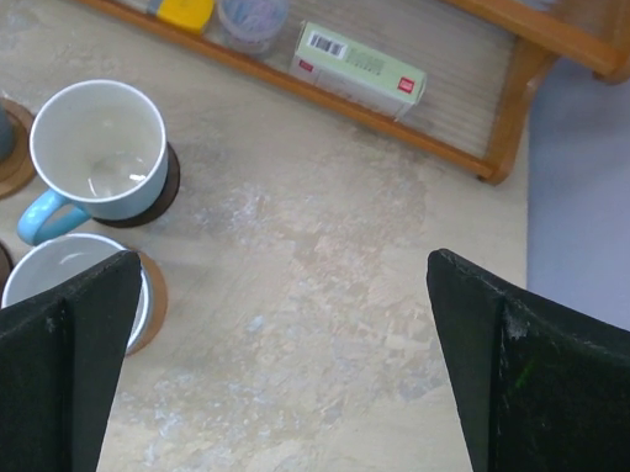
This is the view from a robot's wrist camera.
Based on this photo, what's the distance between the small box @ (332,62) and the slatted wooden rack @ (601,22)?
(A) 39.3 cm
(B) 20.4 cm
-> (B) 20.4 cm
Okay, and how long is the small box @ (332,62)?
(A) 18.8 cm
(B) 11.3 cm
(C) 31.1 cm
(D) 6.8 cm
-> (B) 11.3 cm
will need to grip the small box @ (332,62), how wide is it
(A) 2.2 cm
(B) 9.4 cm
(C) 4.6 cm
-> (C) 4.6 cm
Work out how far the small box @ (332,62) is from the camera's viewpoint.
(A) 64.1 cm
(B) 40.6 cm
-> (B) 40.6 cm
